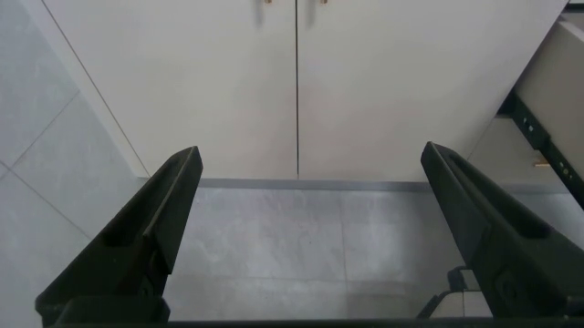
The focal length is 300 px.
Which is farther out, pixel column 232, row 137 or pixel column 457, row 72? pixel column 232, row 137
Pixel column 416, row 281 — depth? Use cm. 68.6 cm
what depth is pixel column 325, row 258 at
Use cm. 72.5 cm
What distance separates pixel column 143, row 29 from the camera? Use cm. 47.3 cm
Quick one: depth of pixel column 355, row 235? Use cm. 76.8 cm
What distance separates pixel column 232, row 137 from pixel column 144, row 55? Use cm. 22.7 cm
